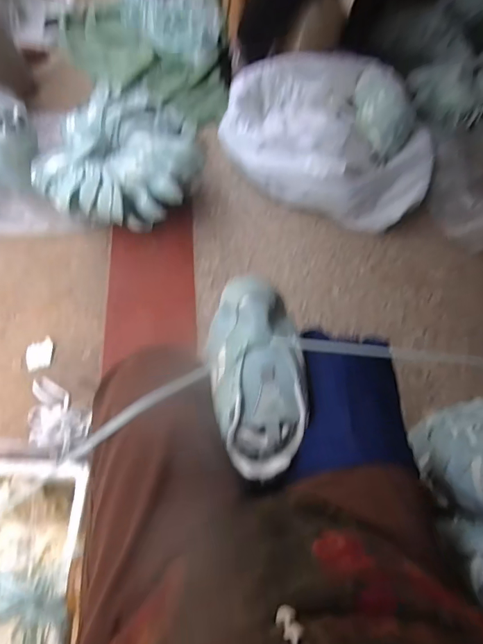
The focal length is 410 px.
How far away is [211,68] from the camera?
1.398 m

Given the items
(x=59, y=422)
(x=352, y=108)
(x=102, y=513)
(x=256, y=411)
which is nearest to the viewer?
(x=102, y=513)

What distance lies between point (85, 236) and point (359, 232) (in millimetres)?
767

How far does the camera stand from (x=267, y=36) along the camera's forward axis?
1.321 metres

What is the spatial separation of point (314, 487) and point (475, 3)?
2.187 metres

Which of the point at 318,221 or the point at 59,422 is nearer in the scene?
the point at 59,422

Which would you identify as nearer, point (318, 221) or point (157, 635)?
point (157, 635)

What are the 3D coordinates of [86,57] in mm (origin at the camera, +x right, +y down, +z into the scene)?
(-554, -945, 1448)

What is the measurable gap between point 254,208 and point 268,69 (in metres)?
0.482

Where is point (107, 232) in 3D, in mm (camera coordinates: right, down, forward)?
(-353, -237, 1072)

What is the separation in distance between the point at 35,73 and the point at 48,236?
74.9 cm

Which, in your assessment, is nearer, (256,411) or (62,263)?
(256,411)

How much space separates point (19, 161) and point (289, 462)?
0.982m

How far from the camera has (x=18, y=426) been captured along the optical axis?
874 millimetres

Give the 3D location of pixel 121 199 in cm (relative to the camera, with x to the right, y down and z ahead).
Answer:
(-29.1, -29.6, 98.0)

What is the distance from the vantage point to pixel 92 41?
4.839 ft

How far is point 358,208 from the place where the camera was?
3.788 ft

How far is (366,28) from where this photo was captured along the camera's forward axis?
119.3 centimetres

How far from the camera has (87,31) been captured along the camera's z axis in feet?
4.906

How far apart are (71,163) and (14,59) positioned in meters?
0.561

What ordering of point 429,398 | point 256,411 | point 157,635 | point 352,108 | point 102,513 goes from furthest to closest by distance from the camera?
point 352,108
point 429,398
point 256,411
point 102,513
point 157,635

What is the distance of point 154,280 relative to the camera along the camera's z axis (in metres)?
1.037

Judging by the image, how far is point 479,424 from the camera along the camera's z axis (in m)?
0.729
